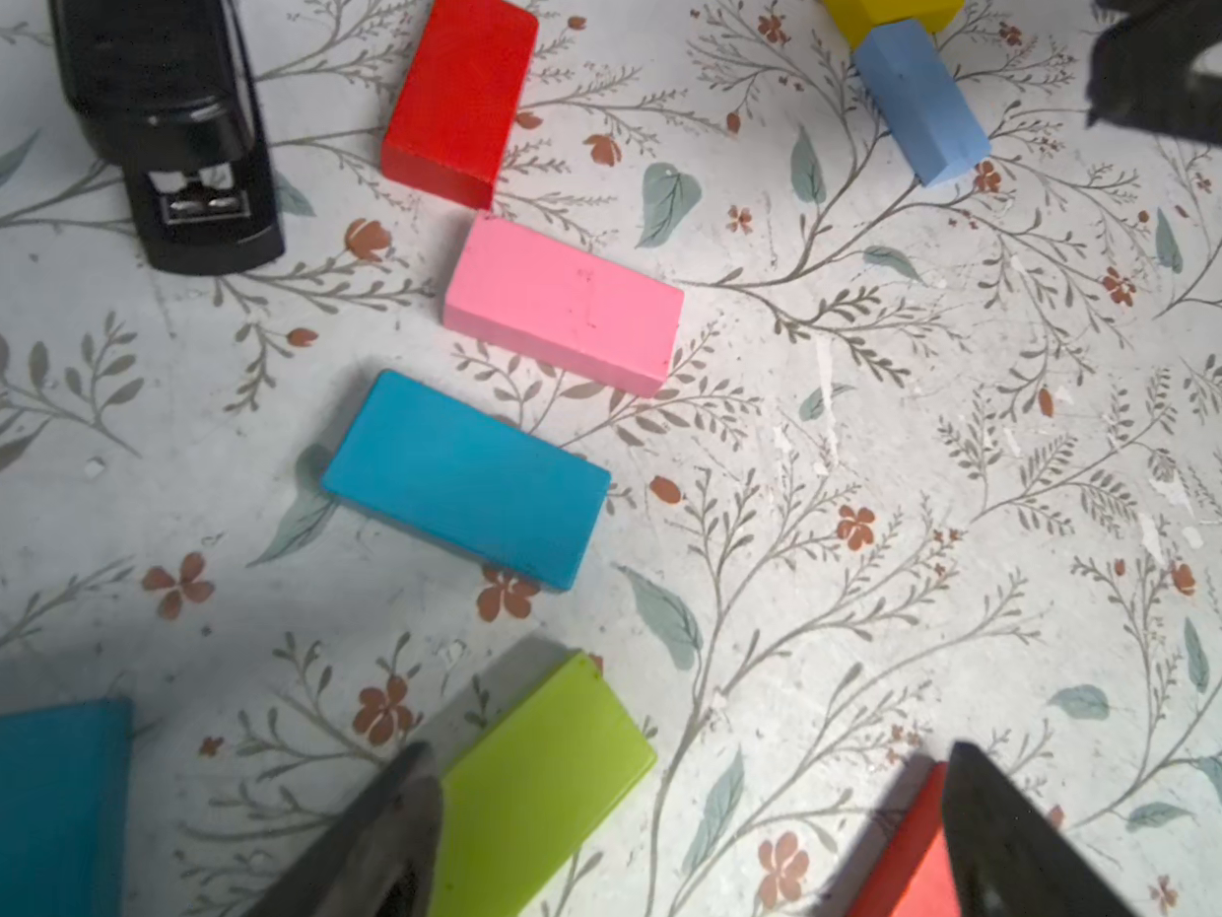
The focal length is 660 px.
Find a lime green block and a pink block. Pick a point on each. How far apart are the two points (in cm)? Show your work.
Lime green block: pixel (555, 765), depth ≈ 14.3 cm
Pink block: pixel (535, 297), depth ≈ 17.4 cm
Offset in the image plane ≈ 10.0 cm
Depth offset = 17.4 - 14.3 = 3.1 cm
Straight-line distance = sqrt(offset in the image plane^2 + depth offset^2) = sqrt(10.0^2 + 3.1^2) = 10.5 cm
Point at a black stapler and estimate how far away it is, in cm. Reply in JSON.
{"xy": [154, 63], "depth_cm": 12.5}
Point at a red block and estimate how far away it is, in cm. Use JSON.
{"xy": [443, 149], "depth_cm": 17.7}
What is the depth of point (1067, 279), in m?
0.279
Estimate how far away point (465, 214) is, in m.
0.190
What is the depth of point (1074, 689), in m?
0.217
